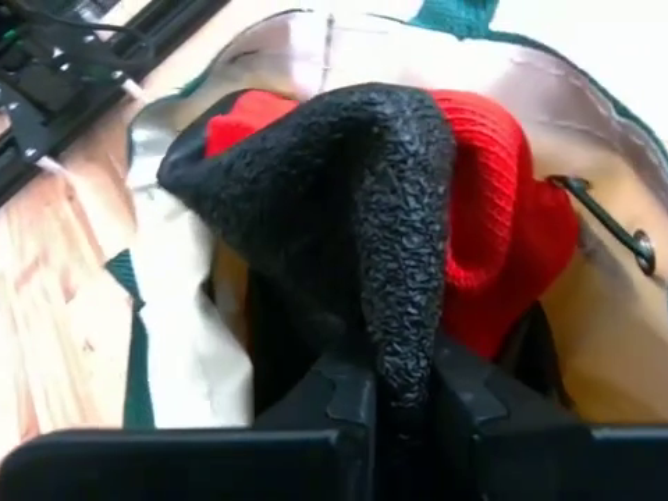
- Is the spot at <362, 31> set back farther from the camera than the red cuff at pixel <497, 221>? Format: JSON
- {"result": true}
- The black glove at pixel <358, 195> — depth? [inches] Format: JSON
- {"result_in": 3.2}
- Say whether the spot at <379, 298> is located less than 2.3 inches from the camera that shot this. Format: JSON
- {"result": false}
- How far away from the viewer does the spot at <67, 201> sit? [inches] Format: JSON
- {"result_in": 16.5}
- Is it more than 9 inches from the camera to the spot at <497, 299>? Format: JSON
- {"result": false}
